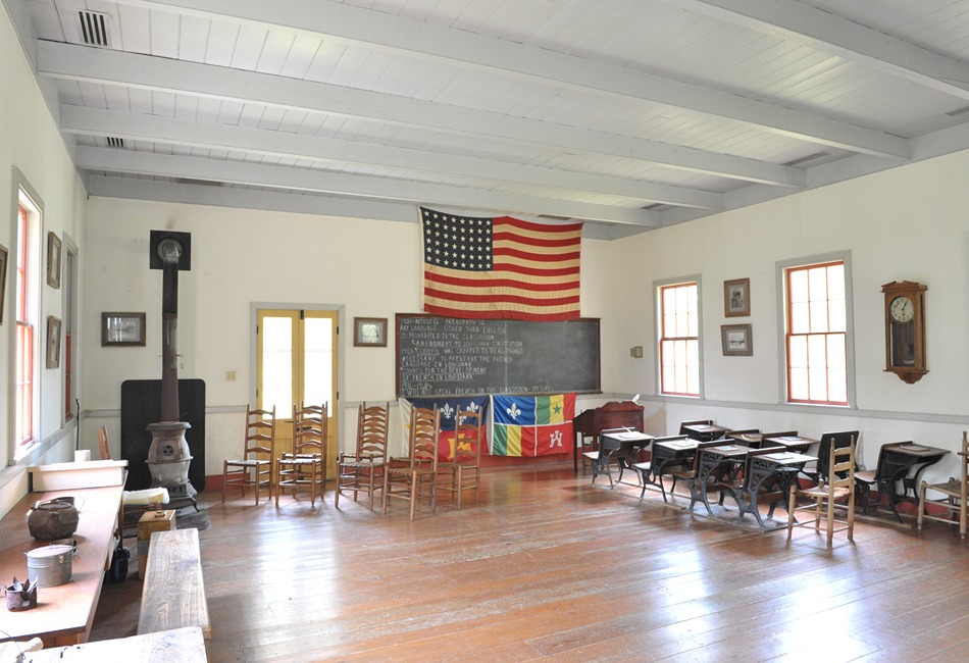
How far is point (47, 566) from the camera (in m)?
2.641
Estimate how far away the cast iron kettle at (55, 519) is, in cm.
321.4
